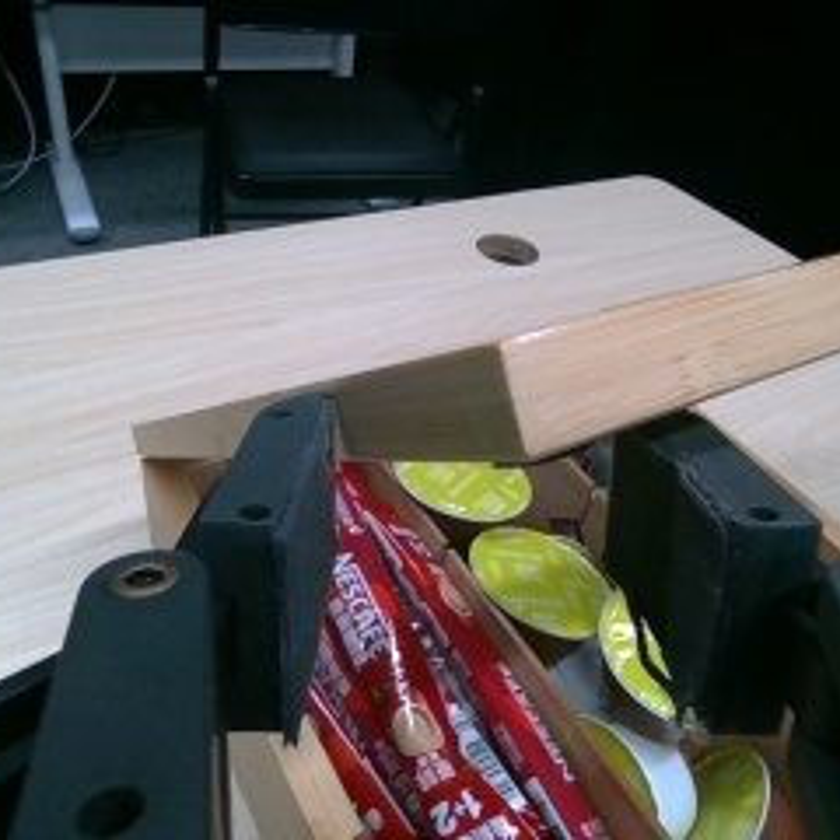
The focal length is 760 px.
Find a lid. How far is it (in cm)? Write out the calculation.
Location: (757, 330)
Opposite edges: (643, 304), (668, 409)
Span in the image = sqrt((668 - 643)^2 + (409 - 304)^2) = 108 px
Physical span: about 1.2 cm
Distance = focal length * physical span / span in the image = 760 * 1.2 / 108 = 8.4 cm
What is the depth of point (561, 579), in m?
0.260
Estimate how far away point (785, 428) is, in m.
0.467
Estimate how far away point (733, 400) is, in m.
0.481
